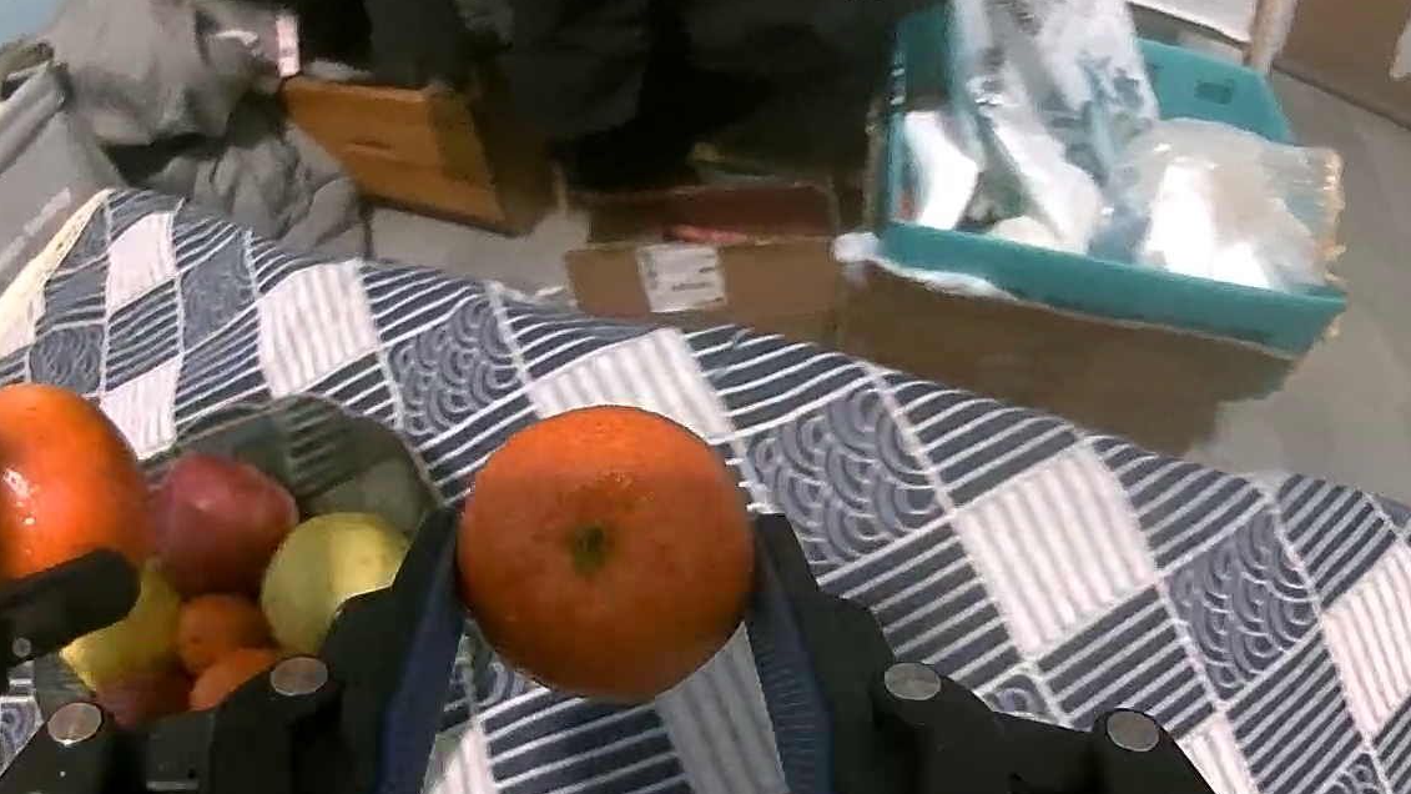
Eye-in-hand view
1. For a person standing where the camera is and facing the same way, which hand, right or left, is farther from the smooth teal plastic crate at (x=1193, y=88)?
left
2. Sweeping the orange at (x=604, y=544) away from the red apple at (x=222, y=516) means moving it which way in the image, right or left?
right
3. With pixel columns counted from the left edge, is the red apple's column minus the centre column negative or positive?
negative
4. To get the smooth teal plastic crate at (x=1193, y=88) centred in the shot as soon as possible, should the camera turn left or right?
right
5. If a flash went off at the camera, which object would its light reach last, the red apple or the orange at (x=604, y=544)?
the red apple
